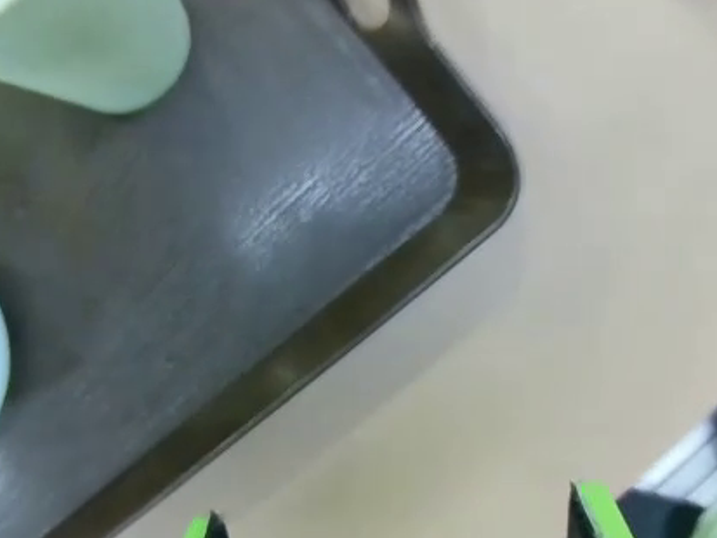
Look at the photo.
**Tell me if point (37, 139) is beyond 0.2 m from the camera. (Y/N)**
Y

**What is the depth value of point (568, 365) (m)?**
0.321

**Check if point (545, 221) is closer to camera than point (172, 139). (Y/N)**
N

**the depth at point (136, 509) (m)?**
0.275

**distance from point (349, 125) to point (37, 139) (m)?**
0.143

